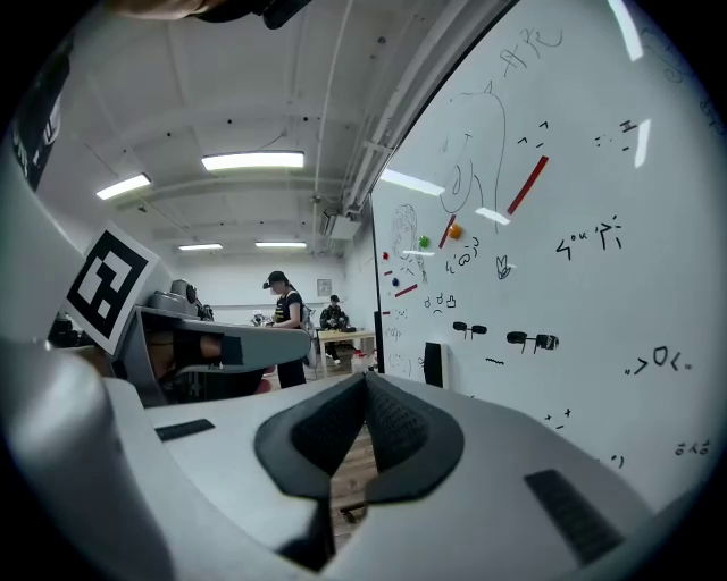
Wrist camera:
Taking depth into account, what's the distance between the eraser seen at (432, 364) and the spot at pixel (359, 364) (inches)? 83.1 inches
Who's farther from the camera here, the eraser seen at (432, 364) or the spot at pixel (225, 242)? The spot at pixel (225, 242)
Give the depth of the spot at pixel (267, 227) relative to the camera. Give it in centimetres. 380.4 centimetres
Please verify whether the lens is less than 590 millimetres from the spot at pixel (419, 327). Yes
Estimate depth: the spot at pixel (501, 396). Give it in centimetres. 21.5 centimetres
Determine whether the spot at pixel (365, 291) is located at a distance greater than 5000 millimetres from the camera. No
